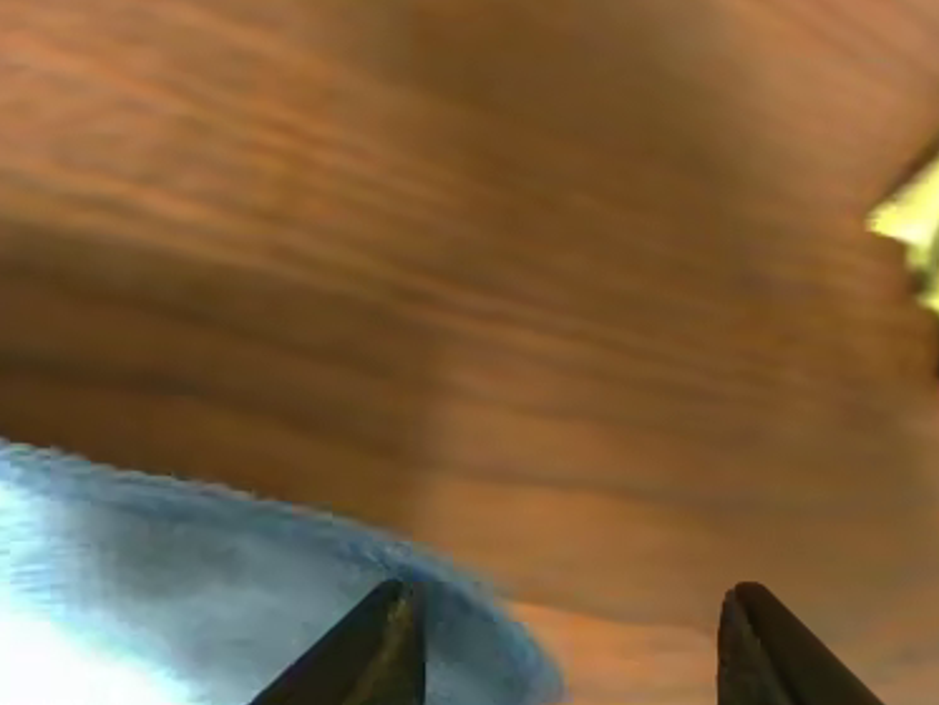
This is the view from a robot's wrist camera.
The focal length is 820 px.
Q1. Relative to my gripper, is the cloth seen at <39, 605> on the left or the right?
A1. That's left.

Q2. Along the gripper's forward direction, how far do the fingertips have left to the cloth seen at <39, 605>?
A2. Looks like 36mm.

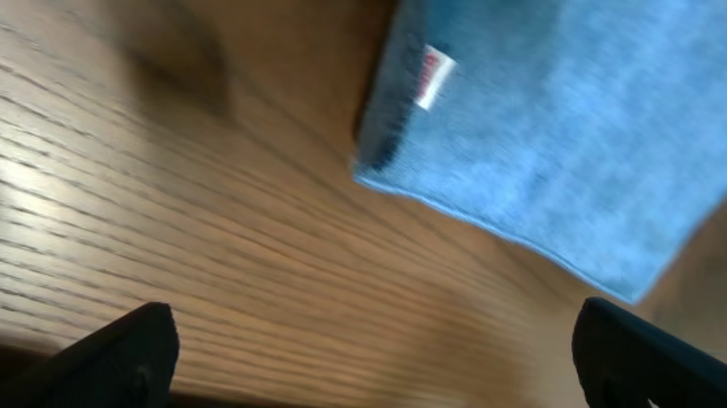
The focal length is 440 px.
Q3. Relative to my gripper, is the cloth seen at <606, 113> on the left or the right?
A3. That's right.

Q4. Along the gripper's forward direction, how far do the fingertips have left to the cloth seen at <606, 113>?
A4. Looks like 133mm.

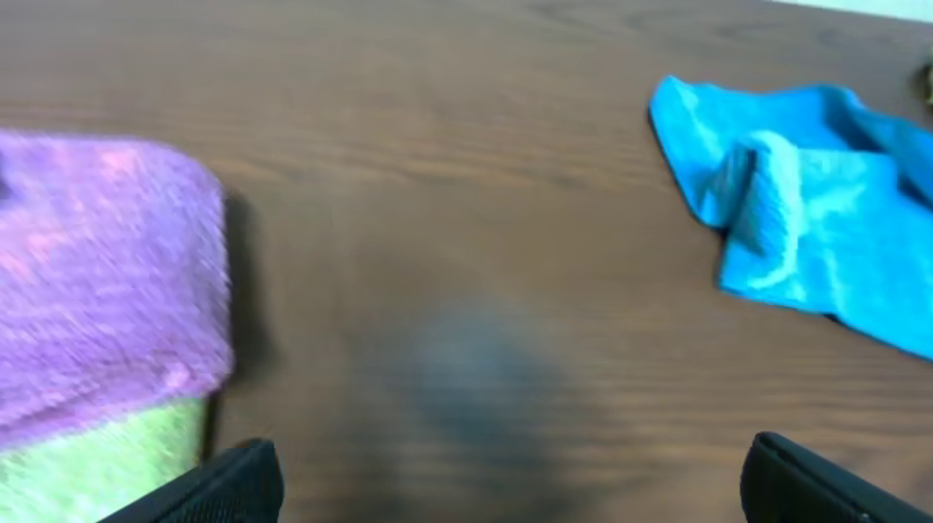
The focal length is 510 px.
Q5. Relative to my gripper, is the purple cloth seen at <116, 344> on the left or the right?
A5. That's left.

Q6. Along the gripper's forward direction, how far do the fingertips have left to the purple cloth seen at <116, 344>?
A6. Looks like 58mm.

